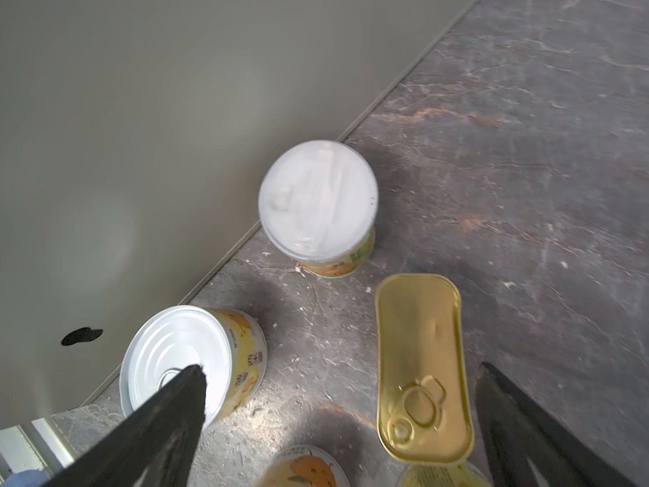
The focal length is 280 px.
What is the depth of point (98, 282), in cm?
17.0
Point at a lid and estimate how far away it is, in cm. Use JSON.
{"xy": [319, 184], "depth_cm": 18.1}
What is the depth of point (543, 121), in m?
0.267
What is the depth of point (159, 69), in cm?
12.4
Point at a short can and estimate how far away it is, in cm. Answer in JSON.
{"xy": [190, 334], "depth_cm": 18.5}
